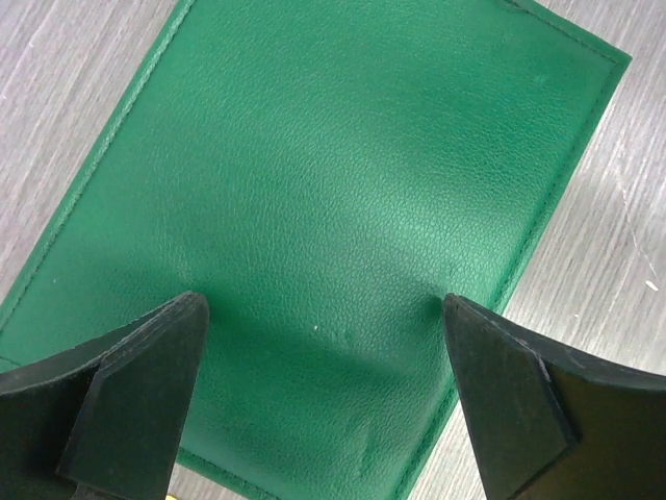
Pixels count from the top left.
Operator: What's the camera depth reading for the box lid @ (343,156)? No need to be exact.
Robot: 0.16 m
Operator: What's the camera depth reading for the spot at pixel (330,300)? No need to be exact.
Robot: 0.15 m
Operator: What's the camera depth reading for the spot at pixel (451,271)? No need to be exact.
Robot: 0.16 m
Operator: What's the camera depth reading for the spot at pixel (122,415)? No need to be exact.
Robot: 0.09 m
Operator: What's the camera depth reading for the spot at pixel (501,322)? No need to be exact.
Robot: 0.11 m
